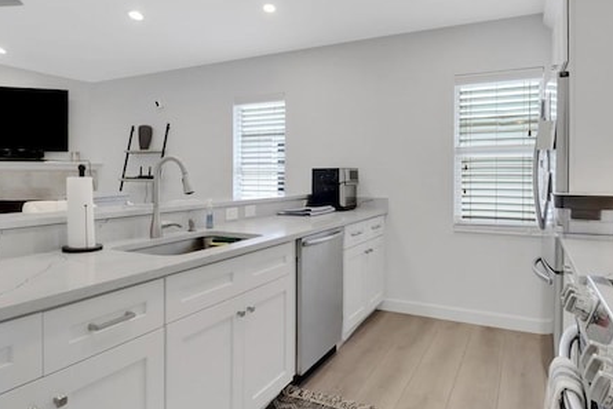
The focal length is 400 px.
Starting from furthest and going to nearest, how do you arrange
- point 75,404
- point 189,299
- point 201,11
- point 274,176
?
1. point 274,176
2. point 201,11
3. point 189,299
4. point 75,404

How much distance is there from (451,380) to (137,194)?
4.60m

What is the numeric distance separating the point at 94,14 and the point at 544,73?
3.92 m

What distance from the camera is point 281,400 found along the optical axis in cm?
233

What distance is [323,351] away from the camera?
266 centimetres

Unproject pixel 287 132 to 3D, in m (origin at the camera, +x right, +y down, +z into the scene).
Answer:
(-0.21, -0.79, 4.36)

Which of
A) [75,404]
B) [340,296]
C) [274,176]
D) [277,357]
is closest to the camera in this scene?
[75,404]

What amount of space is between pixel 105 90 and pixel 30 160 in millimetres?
1388

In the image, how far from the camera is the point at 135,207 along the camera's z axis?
210cm

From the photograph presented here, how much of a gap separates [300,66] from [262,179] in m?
1.34

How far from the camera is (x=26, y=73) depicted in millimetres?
5517

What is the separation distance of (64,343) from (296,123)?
3477 millimetres

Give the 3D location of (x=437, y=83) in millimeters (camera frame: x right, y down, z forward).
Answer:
(1180, -1102, 3605)

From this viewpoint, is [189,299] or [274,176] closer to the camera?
[189,299]

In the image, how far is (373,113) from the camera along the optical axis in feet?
12.7

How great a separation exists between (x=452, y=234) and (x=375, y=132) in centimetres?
118

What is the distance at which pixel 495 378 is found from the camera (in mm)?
2614

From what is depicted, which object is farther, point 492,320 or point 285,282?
point 492,320

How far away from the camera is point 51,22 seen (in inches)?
150

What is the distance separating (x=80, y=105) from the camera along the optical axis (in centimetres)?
584

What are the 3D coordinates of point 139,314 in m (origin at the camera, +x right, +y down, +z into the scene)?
(-0.56, 0.36, 1.35)

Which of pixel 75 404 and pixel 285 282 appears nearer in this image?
pixel 75 404

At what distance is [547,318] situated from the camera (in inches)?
130
